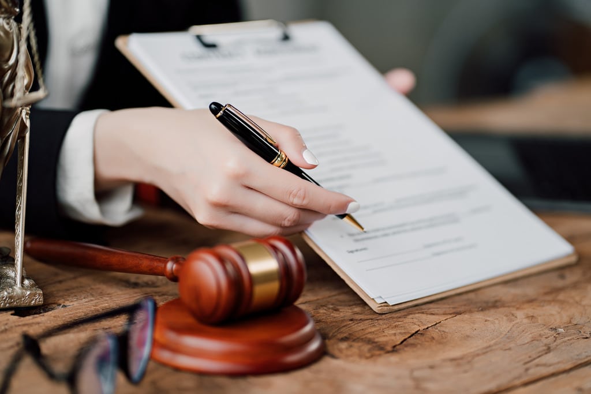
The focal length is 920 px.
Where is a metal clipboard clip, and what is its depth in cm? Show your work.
Pixel: (237, 27)
Edges: (190, 32), (287, 26)
Size in pixels = √((287 − 190)² + (32 − 26)²) = 97 px
Real size ≈ 7.7 cm
Distance = focal length × real size / size in pixels = 920 × 7.7 / 97 = 73.0 cm
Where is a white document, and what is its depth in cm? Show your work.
Pixel: (362, 159)
Edges: (131, 35), (518, 269)
Size in pixels = √((518 − 131)² + (269 − 35)²) = 452 px
Real size ≈ 32.7 cm
Distance = focal length × real size / size in pixels = 920 × 32.7 / 452 = 66.6 cm
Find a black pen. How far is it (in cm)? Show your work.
Pixel: (262, 145)
Edges: (212, 102), (364, 230)
Size in pixels = √((364 − 212)² + (230 − 102)²) = 199 px
Real size ≈ 12.0 cm
Distance = focal length × real size / size in pixels = 920 × 12.0 / 199 = 55.5 cm
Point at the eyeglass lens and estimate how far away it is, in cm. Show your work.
Pixel: (140, 340)
Edges: (134, 383), (145, 300)
Size in pixels = √((145 − 134)² + (383 − 300)²) = 84 px
Real size ≈ 4.3 cm
Distance = focal length × real size / size in pixels = 920 × 4.3 / 84 = 47.1 cm
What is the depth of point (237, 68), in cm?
68.8
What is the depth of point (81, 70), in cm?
83.6
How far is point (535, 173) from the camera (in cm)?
83.9
